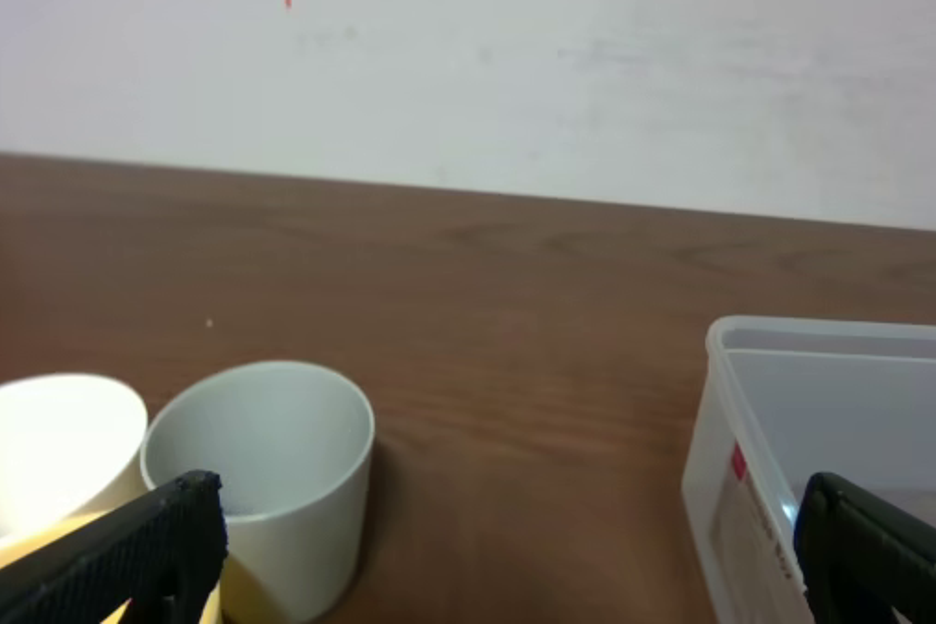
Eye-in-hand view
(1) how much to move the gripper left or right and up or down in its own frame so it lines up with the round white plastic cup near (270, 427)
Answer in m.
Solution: Move the gripper 0.099m to the left and 0.092m down.
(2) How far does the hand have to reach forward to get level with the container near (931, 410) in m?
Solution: Still 0.168m.
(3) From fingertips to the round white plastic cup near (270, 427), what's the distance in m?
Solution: Close to 0.189m.
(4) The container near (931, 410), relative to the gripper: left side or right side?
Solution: Right, no doubt.
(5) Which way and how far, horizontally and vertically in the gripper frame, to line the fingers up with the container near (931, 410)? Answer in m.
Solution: The alignment correction needed for the container near (931, 410) in the end effector's frame is 0.211m to the right and 0.110m down.
